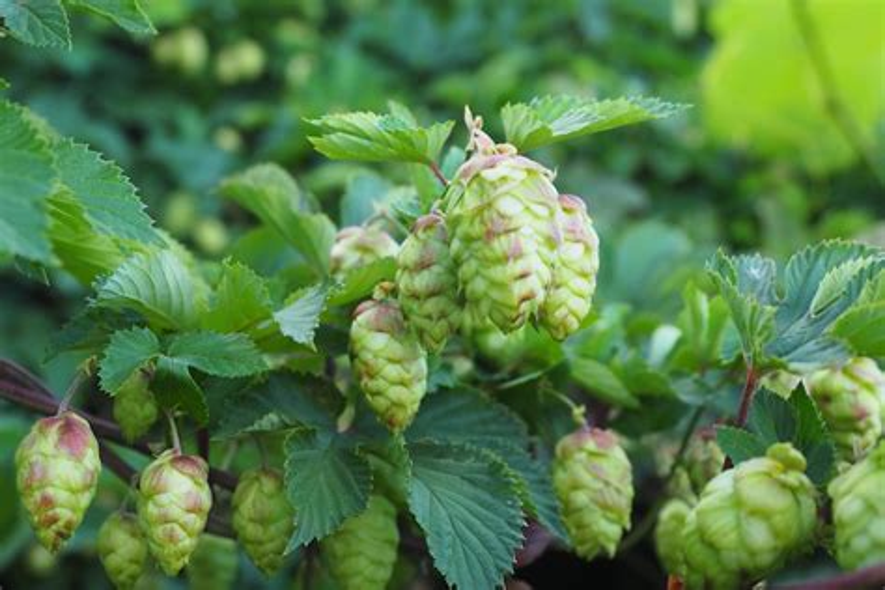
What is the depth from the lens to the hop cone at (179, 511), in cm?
48.2
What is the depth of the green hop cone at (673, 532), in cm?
56.3
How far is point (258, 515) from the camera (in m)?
0.509
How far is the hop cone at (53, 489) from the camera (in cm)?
47.5
